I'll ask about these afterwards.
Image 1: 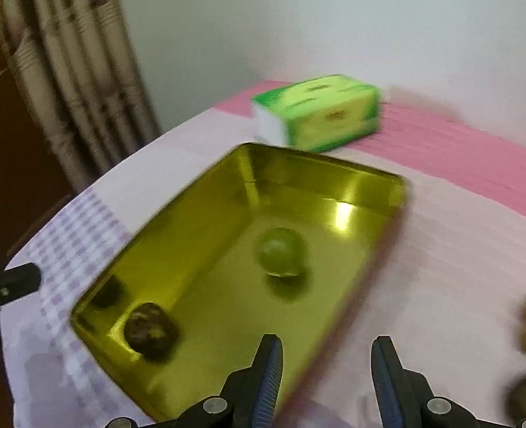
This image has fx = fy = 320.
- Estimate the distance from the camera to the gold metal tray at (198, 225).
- Depth: 302 millimetres.
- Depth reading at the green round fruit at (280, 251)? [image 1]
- Close to 226 millimetres.
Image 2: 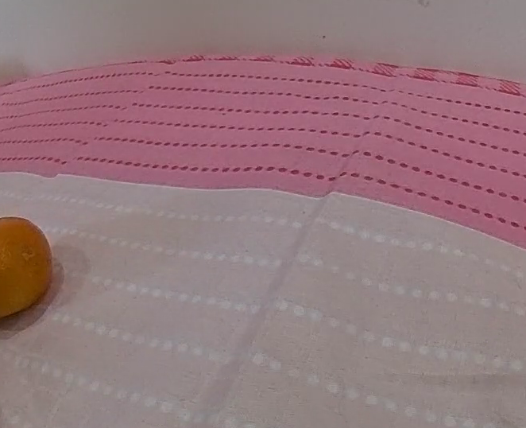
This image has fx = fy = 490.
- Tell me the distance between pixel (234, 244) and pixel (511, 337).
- 101 millimetres or so.
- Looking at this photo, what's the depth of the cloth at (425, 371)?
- Looks like 124 millimetres.
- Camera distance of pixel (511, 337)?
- The camera is 129 millimetres from pixel (511, 337).
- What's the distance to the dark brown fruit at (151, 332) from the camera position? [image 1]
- Depth: 212 millimetres.
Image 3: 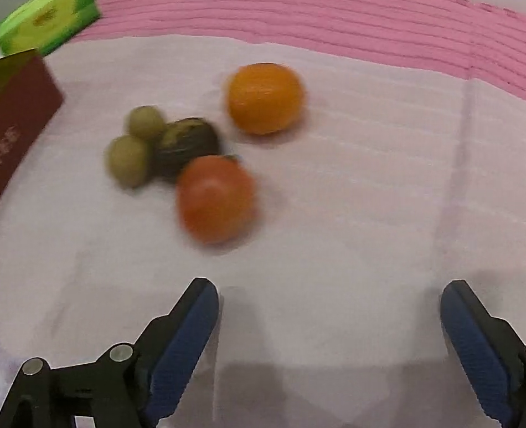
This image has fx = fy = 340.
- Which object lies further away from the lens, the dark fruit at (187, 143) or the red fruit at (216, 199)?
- The dark fruit sits farther back.
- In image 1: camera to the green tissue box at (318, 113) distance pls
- Estimated at 337 millimetres.
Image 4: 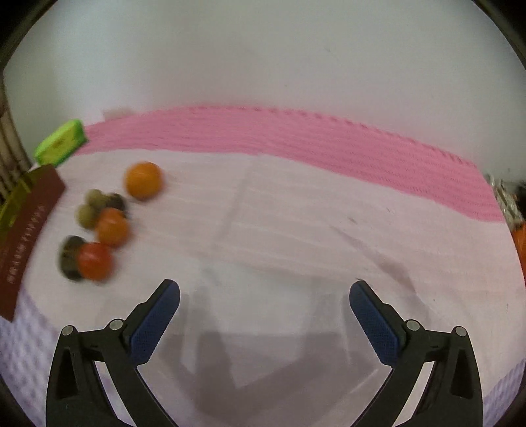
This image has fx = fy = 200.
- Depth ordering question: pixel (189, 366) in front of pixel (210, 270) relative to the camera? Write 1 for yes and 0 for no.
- 1
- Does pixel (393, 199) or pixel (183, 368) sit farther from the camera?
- Pixel (393, 199), it's more distant.
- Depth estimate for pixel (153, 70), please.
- 264 millimetres, roughly.
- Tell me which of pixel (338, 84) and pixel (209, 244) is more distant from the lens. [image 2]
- pixel (338, 84)
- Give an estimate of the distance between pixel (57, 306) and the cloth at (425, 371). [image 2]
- Best guess: 129 millimetres.
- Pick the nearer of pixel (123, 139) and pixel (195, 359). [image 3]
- Looks like pixel (195, 359).
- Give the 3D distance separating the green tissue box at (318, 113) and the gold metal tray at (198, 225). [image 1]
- Roughly 173 millimetres in a straight line.
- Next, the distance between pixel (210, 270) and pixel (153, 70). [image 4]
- Somewhere around 396 millimetres.
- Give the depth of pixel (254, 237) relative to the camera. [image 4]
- Somewhere near 156 millimetres.
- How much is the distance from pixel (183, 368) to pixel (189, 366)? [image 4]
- 5 millimetres
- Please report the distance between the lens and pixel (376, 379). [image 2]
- 125 millimetres or so.
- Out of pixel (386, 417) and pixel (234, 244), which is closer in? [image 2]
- That's pixel (386, 417).
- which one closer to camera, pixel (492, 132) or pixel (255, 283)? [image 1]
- It looks like pixel (255, 283) is nearer.
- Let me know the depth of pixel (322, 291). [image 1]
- That's 227 millimetres.
